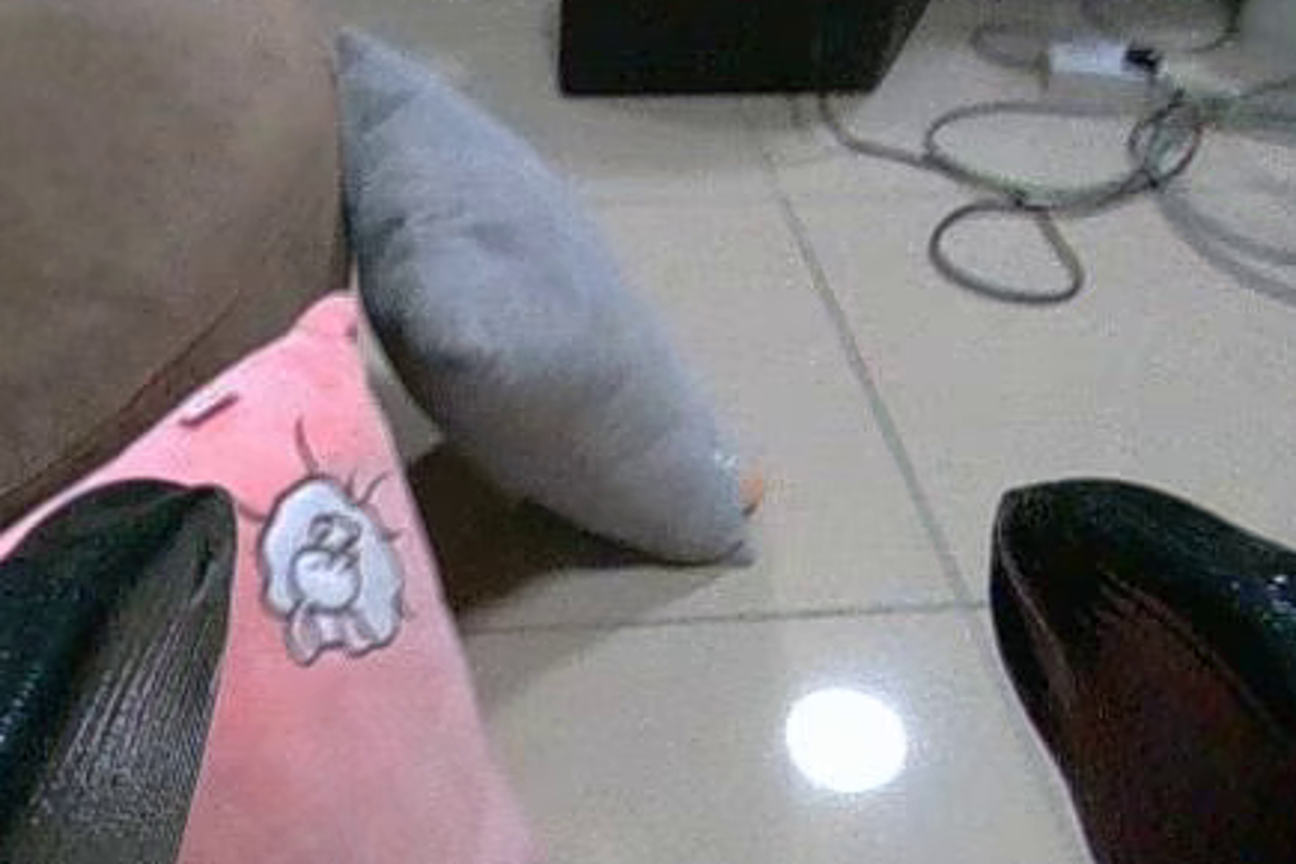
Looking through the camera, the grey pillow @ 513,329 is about 64 centimeters away.
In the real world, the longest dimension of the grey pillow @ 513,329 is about 41 centimeters.
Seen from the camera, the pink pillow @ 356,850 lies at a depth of 51 centimeters.
